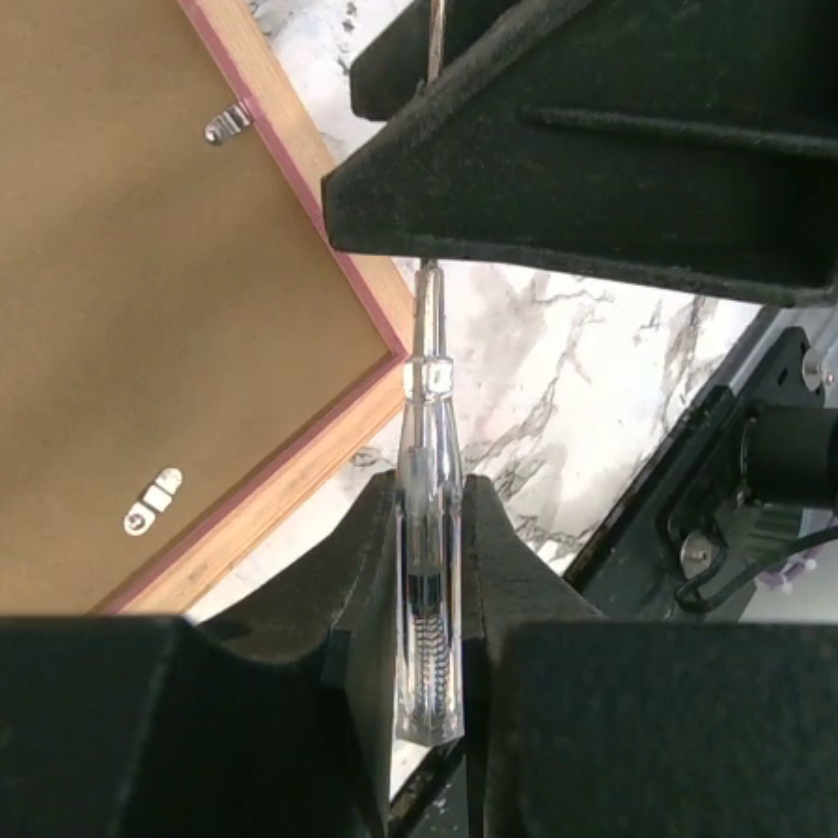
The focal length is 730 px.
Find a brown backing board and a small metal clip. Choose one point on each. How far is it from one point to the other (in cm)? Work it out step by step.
Brown backing board: at (107, 297), depth ≈ 21.8 cm
Small metal clip: at (234, 118), depth ≈ 24.0 cm
Gap across the image ≈ 7.0 cm
Depth gap = 24.0 − 21.8 = 2.2 cm
Total distance = √(gap across the image² + depth gap²) = √(7.0² + 2.2²) = 7.3 cm
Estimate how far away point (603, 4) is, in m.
0.10
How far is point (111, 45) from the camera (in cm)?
21.6
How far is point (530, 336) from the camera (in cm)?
34.9
